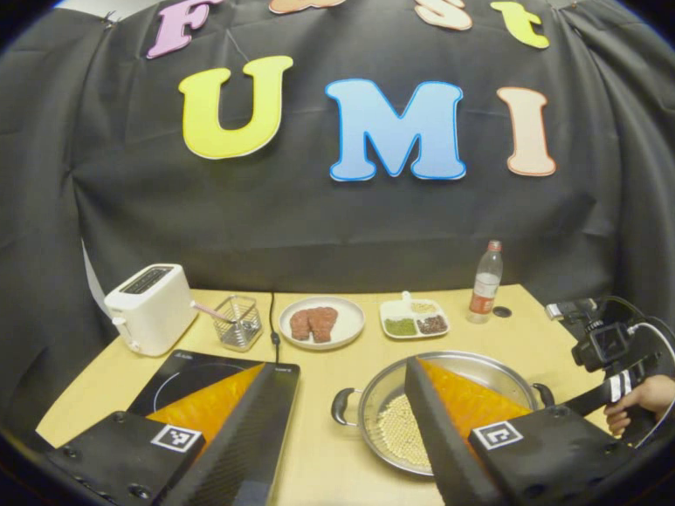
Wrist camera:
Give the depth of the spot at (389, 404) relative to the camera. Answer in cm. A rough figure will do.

40 cm.

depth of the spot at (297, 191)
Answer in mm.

725 mm.

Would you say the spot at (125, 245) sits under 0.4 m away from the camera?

No.

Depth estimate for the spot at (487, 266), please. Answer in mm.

584 mm.

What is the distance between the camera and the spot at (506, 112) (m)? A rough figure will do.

0.59 m.

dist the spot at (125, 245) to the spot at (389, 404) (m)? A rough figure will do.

0.99 m.

